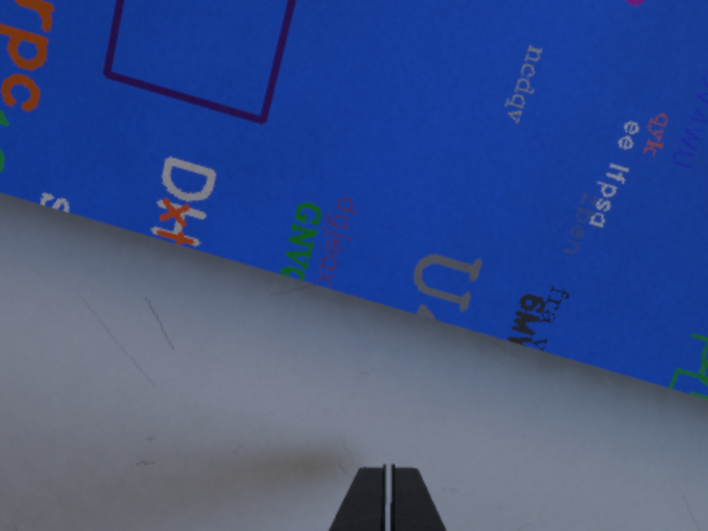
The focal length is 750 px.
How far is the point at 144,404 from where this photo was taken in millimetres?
138

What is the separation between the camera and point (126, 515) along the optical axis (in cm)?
14.4

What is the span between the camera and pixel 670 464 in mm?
131

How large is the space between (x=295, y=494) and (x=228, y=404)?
0.070ft

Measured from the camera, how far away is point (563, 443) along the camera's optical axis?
13.2 cm

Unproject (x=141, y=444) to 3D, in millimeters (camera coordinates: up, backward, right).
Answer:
(-33, -140, -39)

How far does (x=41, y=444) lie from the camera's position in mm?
142

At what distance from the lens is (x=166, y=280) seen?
13.2 cm

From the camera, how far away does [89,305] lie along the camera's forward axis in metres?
0.135

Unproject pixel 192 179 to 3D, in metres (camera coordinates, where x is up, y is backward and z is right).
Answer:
(0.013, -0.114, -0.024)

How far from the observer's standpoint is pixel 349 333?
0.131 meters

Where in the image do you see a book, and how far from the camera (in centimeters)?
(457, 105), 10.8 centimeters
